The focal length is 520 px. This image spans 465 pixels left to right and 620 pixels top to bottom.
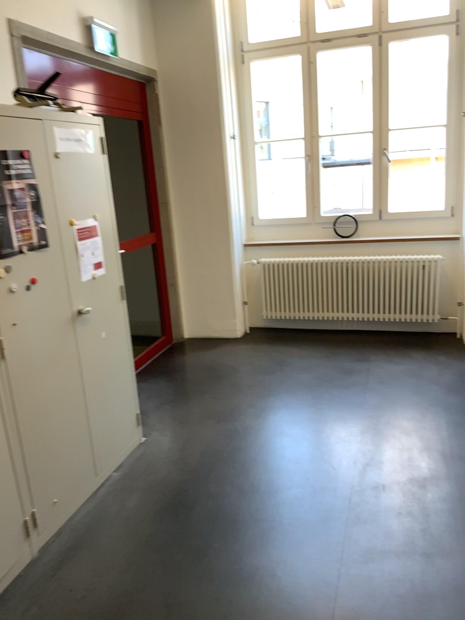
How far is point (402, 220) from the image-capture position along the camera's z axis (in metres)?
4.67

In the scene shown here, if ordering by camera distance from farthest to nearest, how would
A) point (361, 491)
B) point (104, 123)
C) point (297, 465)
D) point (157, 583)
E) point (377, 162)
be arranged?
point (377, 162) > point (104, 123) > point (297, 465) > point (361, 491) > point (157, 583)

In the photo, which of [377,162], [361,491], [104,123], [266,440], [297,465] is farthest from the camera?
[377,162]

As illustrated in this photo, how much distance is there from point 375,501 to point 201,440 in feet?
3.61

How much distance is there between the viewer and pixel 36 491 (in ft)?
7.58

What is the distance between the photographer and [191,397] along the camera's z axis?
372 cm

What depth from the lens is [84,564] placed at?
2.19 m

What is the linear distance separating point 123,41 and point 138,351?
254 centimetres

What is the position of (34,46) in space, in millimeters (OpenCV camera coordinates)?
(-1145, -1491, 3002)

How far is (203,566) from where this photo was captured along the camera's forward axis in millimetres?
2117

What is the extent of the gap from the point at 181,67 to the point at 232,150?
854 millimetres

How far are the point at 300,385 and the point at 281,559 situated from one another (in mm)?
1759

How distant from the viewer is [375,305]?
4.78 meters

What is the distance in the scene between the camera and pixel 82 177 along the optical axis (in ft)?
8.52

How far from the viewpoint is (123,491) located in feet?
8.76

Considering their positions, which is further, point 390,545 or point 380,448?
point 380,448

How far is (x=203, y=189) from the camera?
4.72m

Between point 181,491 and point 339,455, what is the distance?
886 millimetres

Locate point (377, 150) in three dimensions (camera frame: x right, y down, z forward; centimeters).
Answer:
(135, -141, 477)

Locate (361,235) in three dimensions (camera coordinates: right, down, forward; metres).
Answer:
(1.21, -0.64, 4.83)

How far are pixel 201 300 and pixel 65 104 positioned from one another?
2.17m

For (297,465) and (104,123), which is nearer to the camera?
(297,465)

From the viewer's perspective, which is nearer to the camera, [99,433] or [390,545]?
[390,545]
